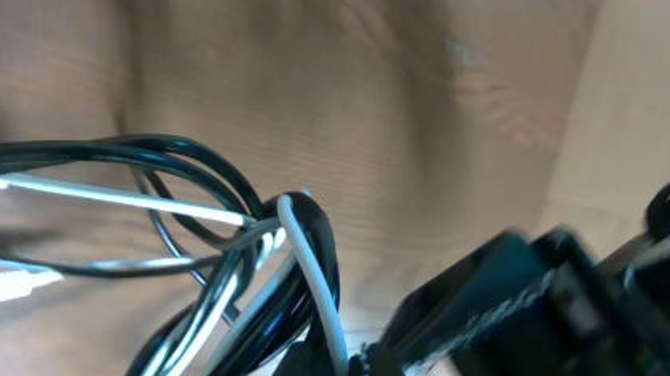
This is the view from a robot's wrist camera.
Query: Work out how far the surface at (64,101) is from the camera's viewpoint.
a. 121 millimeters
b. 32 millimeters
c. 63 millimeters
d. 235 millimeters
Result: d
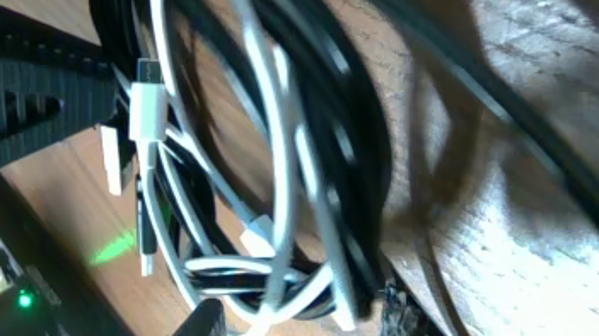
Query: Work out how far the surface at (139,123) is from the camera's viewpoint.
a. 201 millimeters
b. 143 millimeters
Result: b
